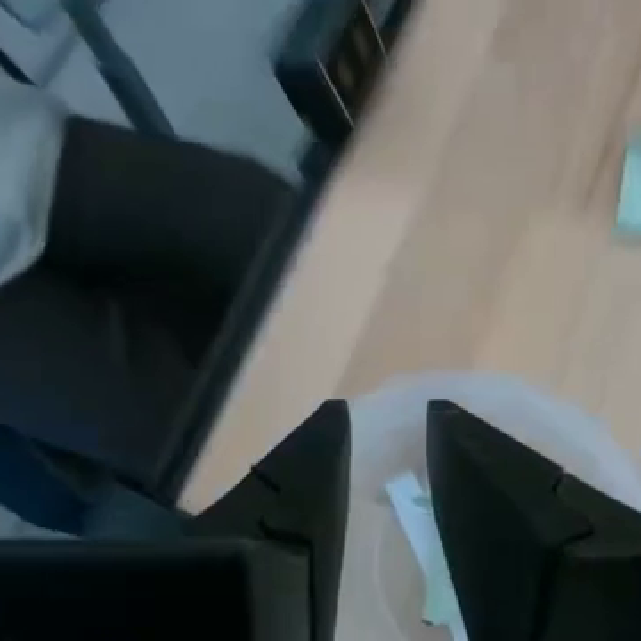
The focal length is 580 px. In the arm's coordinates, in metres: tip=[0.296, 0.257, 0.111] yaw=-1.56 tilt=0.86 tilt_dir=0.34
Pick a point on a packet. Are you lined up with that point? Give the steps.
Packet: pixel (413, 517)
Spot straight below the gripper: (471, 501)
Error right in the picture ≈ -0.020 m
Error up in the picture ≈ -0.005 m
Picture right, in the arm's axes = (cos(yaw), sin(yaw)) = (cos(-1.56), sin(-1.56)) = (0.011, -1.000)
Picture up, in the arm's axes = (-sin(yaw), cos(yaw)) = (1.000, 0.011)
Move = error right · picture right + error up · picture up = -0.020 · (0.011, -1.000) + (-0.005) · (1.000, 0.011) = (-0.005, 0.020) m
Goal = tip + move = (0.296, 0.257) + (-0.005, 0.020) = (0.291, 0.277) m
Length of the move = √((-0.005)² + 0.020²) = 0.021 m
Lined up (within 0.02 m)? 0.021 ≥ 0.02, so no
